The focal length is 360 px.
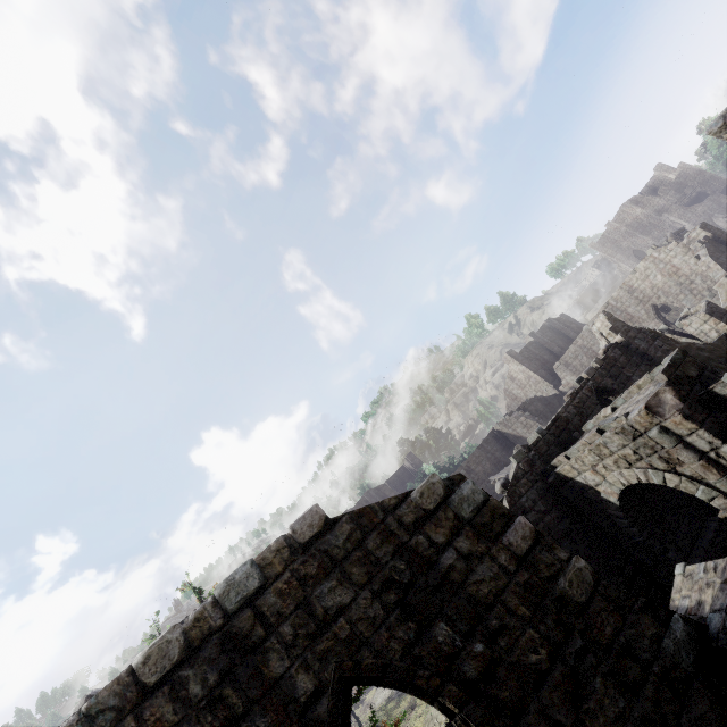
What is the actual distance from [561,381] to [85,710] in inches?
1801

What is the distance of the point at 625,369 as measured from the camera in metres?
16.6

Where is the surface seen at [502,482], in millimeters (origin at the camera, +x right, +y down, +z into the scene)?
(4950, 4222, 12930)

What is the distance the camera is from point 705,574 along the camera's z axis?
5852 mm

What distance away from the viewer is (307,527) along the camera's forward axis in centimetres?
568

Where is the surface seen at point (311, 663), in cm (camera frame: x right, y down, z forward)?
(-68, 395, 478)

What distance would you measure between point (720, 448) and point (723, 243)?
25.3 meters

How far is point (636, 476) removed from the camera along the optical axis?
9.90 meters

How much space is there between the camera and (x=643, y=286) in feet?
96.2

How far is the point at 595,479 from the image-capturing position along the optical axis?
11.2 meters

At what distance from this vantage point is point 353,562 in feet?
18.0

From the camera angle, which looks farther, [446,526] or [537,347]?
[537,347]

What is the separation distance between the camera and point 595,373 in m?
16.2

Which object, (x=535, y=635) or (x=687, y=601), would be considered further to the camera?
(x=687, y=601)

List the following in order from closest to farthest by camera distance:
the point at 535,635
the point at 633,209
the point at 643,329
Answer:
the point at 535,635 < the point at 643,329 < the point at 633,209

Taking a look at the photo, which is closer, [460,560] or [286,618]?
[286,618]

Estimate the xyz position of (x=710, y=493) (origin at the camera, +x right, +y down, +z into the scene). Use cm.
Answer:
(821, 308, 860)

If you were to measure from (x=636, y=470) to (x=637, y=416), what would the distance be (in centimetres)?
184

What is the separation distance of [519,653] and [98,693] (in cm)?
544

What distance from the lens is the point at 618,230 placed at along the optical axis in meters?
79.5

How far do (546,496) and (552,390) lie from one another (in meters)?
31.9

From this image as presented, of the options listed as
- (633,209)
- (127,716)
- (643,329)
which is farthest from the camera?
(633,209)

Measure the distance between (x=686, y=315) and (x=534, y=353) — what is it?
2369 centimetres
